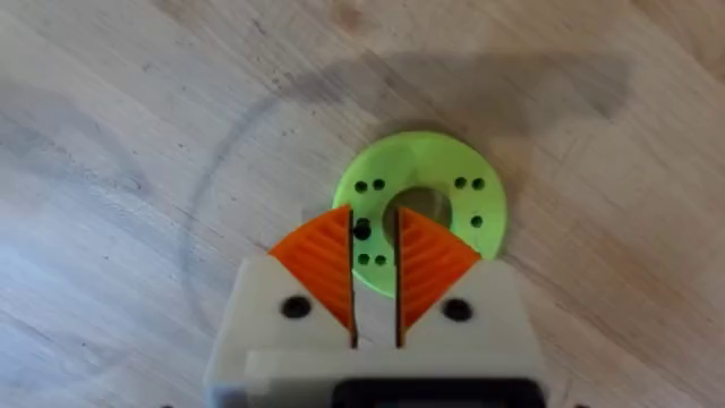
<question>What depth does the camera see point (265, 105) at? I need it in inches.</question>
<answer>8.3 inches</answer>
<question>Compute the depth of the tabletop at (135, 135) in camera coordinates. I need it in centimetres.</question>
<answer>21.6 centimetres</answer>
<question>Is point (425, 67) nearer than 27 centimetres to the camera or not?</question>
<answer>Yes</answer>
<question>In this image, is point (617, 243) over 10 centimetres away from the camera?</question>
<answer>Yes</answer>
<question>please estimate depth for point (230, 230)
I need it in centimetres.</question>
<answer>22.9 centimetres</answer>
